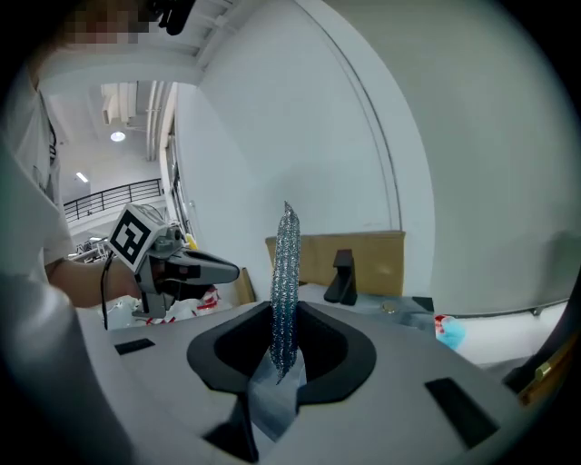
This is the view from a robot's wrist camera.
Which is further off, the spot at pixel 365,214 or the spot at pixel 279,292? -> the spot at pixel 365,214
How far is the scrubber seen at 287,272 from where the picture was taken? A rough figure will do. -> approximately 104 mm
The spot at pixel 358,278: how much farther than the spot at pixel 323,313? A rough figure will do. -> approximately 354 mm
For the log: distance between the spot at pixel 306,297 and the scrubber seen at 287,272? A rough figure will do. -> approximately 428 mm
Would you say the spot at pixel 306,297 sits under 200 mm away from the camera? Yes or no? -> no
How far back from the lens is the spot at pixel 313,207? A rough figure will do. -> approximately 518 mm
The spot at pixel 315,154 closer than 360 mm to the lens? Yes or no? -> no
